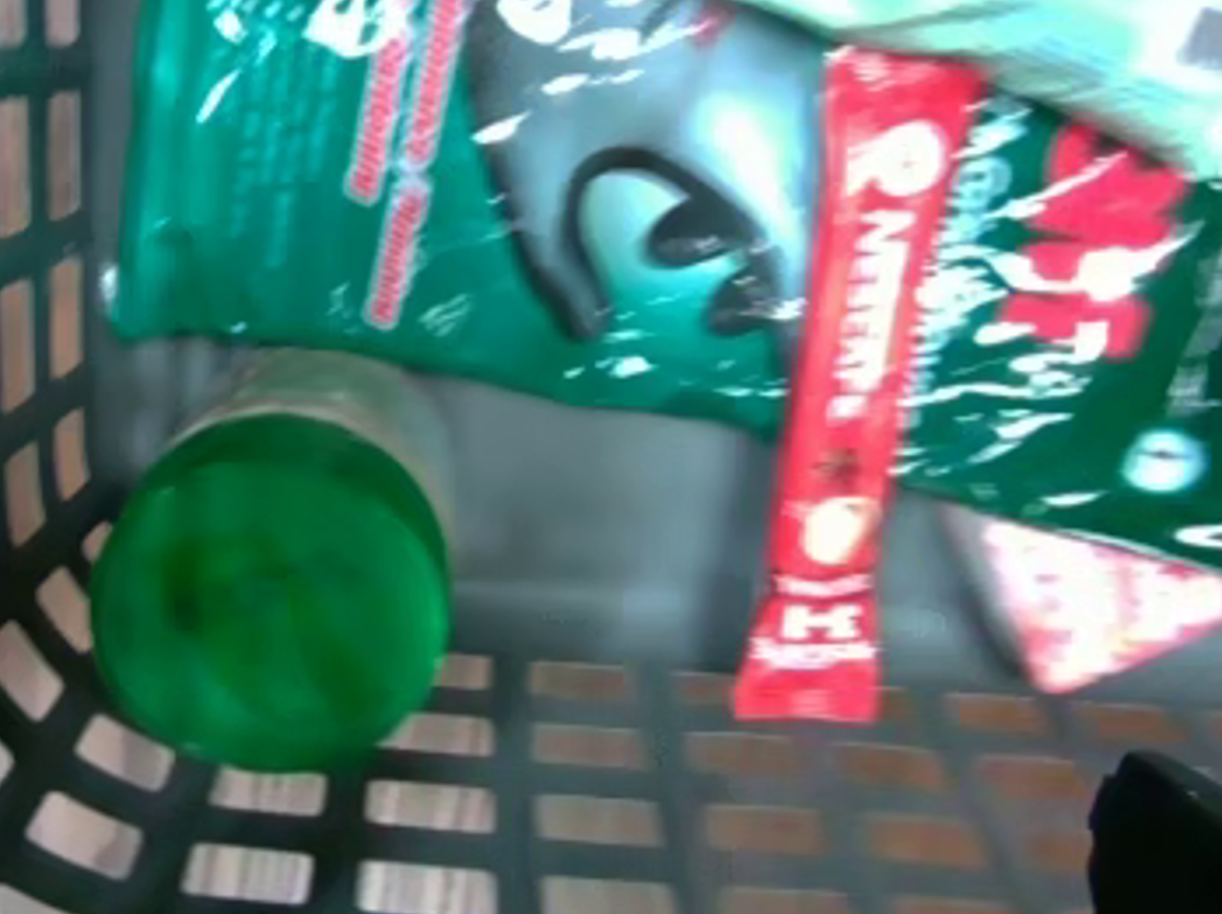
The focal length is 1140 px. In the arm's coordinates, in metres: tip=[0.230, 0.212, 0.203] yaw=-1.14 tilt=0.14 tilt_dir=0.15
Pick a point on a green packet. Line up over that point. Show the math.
Green packet: at (477, 145)
Going straight down, the gripper lands at: (485, 333)
Error right in the image ≈ -0.002 m
Error up in the image ≈ 0.042 m
Image right, in the arm's axes = (cos(yaw), sin(yaw)) = (cos(-1.14), sin(-1.14)) = (0.418, -0.909)
Image up, in the arm's axes = (-sin(yaw), cos(yaw)) = (0.909, 0.418)
Move = error right × image right + error up × image up = -0.002 × (0.418, -0.909) + 0.042 × (0.909, 0.418) = (0.037, 0.019) m
Target = tip + move = (0.230, 0.212) + (0.037, 0.019) = (0.267, 0.231) m
Distance to move = √(0.037² + 0.019²) = 0.042 m
Already lined up (within 0.02 m)? 0.042 ≥ 0.02, so no
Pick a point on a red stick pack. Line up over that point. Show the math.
Red stick pack: at (898, 99)
Going straight down, the gripper lands at: (485, 333)
Error right in the image ≈ 0.088 m
Error up in the image ≈ 0.052 m
Image right, in the arm's axes = (cos(yaw), sin(yaw)) = (cos(-1.14), sin(-1.14)) = (0.418, -0.909)
Image up, in the arm's axes = (-sin(yaw), cos(yaw)) = (0.909, 0.418)
Move = error right × image right + error up × image up = 0.088 × (0.418, -0.909) + 0.052 × (0.909, 0.418) = (0.084, -0.058) m
Target = tip + move = (0.230, 0.212) + (0.084, -0.058) = (0.314, 0.154) m
Distance to move = √(0.084² + (-0.058)²) = 0.102 m
Already lined up (within 0.02 m)? 0.102 ≥ 0.02, so no
